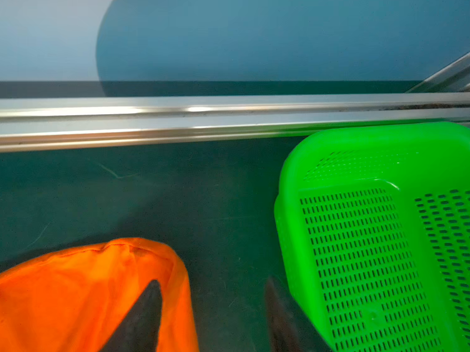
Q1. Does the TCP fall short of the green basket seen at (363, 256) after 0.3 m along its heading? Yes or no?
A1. no

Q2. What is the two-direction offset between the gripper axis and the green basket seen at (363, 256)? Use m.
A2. right 0.201 m and down 0.120 m

